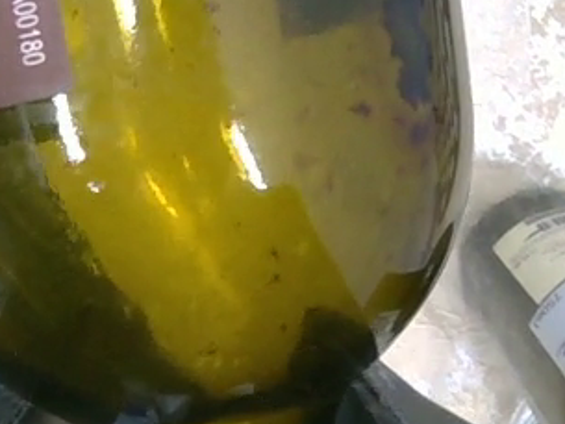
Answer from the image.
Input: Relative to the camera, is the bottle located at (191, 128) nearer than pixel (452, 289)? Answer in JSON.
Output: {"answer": true}
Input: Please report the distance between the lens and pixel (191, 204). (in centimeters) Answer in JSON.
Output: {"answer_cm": 9}
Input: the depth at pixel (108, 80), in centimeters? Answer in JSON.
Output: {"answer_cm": 8}
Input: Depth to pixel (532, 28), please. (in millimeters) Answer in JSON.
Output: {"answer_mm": 385}
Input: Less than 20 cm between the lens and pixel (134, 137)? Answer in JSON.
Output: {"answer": true}
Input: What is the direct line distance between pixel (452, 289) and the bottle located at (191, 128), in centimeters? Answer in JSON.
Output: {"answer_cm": 34}
